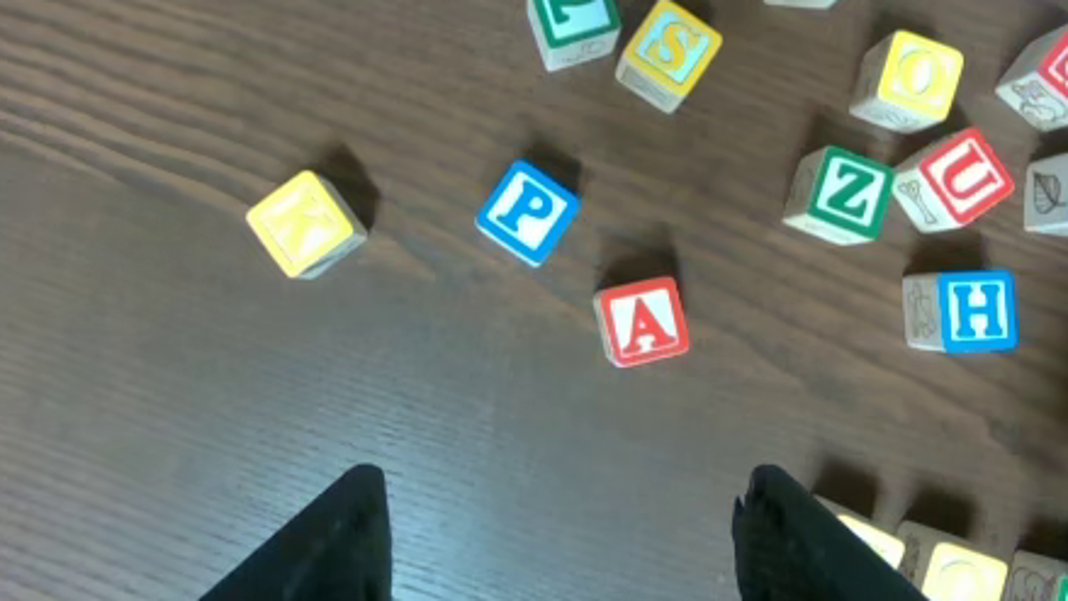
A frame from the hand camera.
Depth of the yellow cube near <305, 227> from the viewer?
(A) 7.9 centimetres
(B) 29.7 centimetres
(C) 15.3 centimetres
(D) 4.1 centimetres
Answer:
(B) 29.7 centimetres
Can I get the width of the yellow cube near <305, 227>?
(A) 6.3 centimetres
(B) 3.3 centimetres
Answer:
(B) 3.3 centimetres
